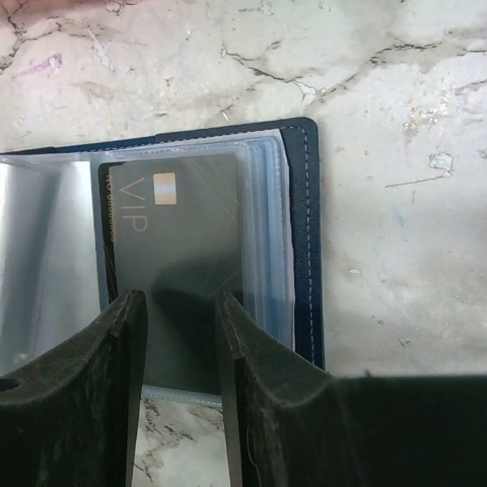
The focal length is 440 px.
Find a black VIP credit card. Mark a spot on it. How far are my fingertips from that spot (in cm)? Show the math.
Where the fingertips would meet: pixel (179, 302), depth ≈ 14.9 cm
Black VIP credit card: pixel (169, 207), depth ≈ 15.8 cm
Ahead = object depth − fingertip depth = 15.8 − 14.9 = 0.9 cm
Right of the fingertips ≈ -0.4 cm
Down from the fingertips ≈ -3.3 cm
Straight-line distance = √(ahead² + right² + down²) = √(0.9² + (-0.4)² + (-3.3)²) = 3.4 cm
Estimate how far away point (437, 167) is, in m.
0.14
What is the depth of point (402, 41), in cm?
13.6
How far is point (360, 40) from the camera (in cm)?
14.0
